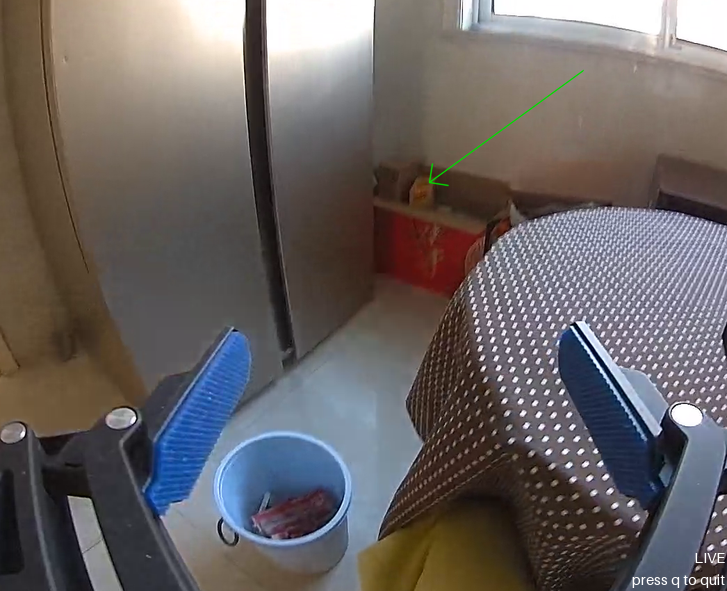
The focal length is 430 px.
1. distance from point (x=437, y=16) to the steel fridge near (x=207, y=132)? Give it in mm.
Approximately 994 millimeters
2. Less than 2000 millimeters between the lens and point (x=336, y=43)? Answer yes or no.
Yes
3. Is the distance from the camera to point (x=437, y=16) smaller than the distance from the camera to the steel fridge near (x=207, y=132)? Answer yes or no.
No
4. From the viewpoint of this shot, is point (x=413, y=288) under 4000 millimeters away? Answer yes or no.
Yes
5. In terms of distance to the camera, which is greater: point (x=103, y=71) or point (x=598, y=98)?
Point (x=598, y=98)
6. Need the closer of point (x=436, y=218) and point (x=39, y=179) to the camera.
Point (x=39, y=179)
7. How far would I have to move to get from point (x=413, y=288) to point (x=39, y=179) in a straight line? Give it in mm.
Approximately 1282 millimeters
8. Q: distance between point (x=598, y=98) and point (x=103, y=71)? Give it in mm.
Approximately 1320 millimeters
